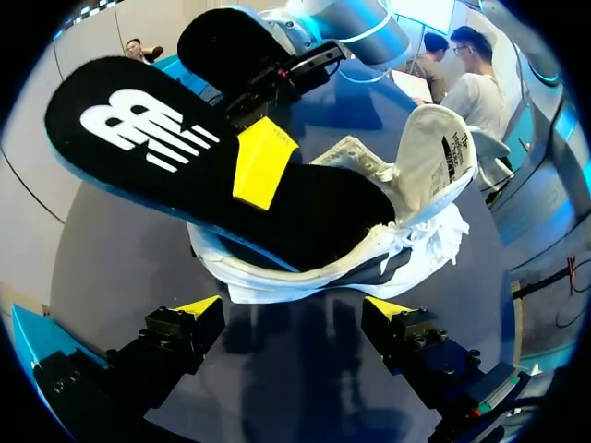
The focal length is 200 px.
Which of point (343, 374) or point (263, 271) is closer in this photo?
point (263, 271)

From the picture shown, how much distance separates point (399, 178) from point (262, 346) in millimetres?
193

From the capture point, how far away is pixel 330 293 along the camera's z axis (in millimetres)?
191

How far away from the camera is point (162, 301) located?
177 millimetres

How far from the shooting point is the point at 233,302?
183 millimetres

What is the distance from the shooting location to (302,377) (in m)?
0.15

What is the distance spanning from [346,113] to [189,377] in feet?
1.65

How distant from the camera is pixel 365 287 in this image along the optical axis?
174 millimetres

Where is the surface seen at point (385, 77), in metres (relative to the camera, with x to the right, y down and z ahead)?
(0.350, -0.565, 0.524)

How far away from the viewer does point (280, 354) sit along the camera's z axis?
160 millimetres

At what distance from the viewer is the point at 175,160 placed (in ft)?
0.20

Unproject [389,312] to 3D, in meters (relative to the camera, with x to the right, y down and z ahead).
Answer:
(0.050, 0.046, 0.087)

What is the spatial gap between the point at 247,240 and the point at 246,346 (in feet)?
0.45

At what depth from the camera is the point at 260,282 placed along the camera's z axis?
12.3 cm

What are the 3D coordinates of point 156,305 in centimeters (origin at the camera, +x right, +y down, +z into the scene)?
(-16.2, 9.3, 17.5)

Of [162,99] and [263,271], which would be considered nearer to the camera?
[162,99]

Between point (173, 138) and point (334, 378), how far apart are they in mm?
223

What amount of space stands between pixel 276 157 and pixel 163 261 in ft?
0.67

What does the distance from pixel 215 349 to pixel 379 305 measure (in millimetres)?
164

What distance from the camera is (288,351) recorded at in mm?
163

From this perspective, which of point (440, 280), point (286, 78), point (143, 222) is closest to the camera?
point (286, 78)

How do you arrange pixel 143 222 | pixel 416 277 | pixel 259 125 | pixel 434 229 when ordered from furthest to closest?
1. pixel 143 222
2. pixel 416 277
3. pixel 434 229
4. pixel 259 125

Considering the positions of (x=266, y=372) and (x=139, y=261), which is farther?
(x=139, y=261)
